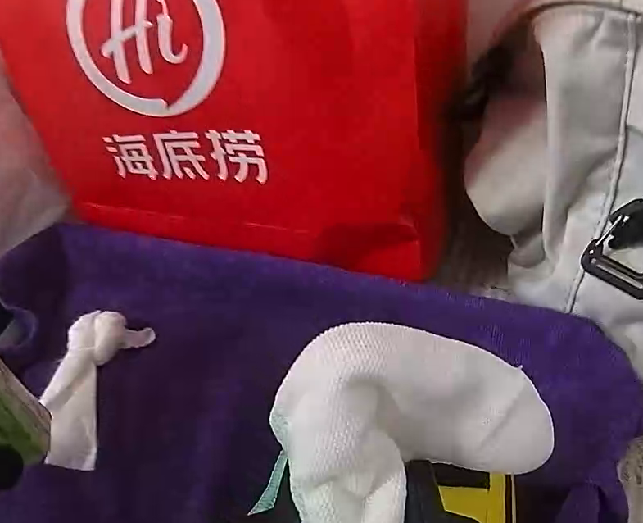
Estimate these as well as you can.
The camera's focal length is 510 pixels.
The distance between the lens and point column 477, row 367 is 10.6 cm.
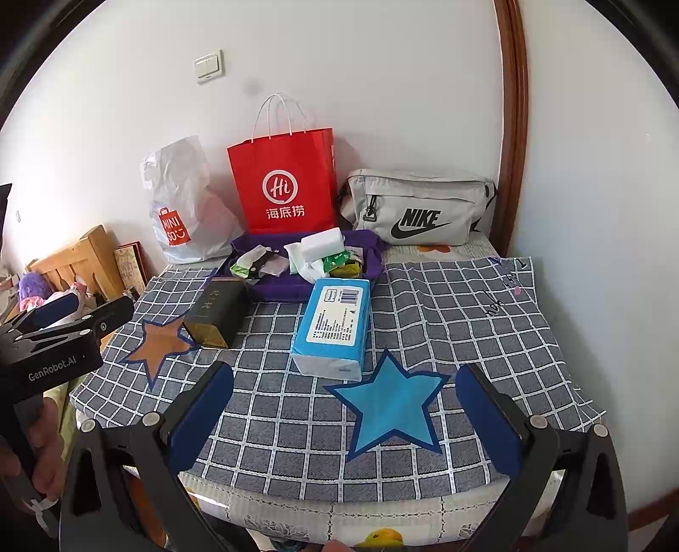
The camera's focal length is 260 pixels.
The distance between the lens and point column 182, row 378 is 35.1 cm.
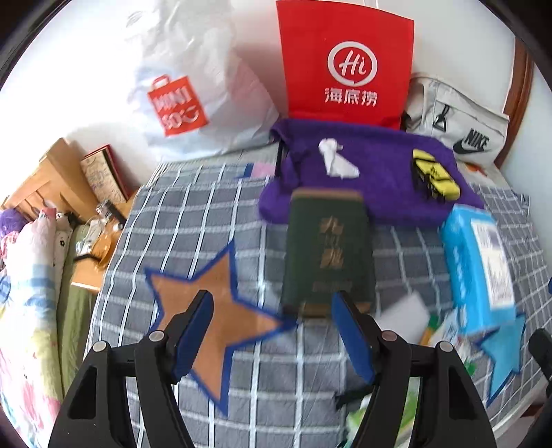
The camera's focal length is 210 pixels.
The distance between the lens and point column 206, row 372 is 17.9 cm.
